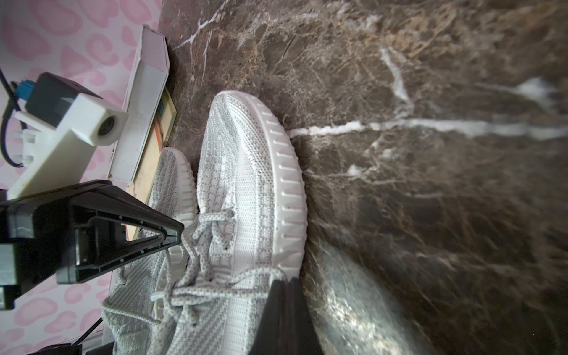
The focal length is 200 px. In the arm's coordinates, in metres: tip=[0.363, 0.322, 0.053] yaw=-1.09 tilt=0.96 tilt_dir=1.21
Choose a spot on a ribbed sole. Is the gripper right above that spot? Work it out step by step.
Ribbed sole: at (290, 207)
Spot straight below the gripper: (327, 275)
Gap right in the picture ≈ -0.009 m
Gap up in the picture ≈ 0.037 m
Picture right, in the arm's axes = (cos(yaw), sin(yaw)) = (cos(-1.09), sin(-1.09)) = (0.462, -0.887)
Picture up, in the arm's axes = (-sin(yaw), cos(yaw)) = (0.887, 0.462)
Move = gap right * picture right + gap up * picture up = -0.009 * (0.462, -0.887) + 0.037 * (0.887, 0.462) = (0.029, 0.025) m
Goal = tip + move = (0.363, 0.322) + (0.029, 0.025) = (0.392, 0.347) m
Distance to move = sqrt(0.029^2 + 0.025^2) = 0.038 m
Lined up (within 0.02 m)? 0.038 >= 0.02, so no
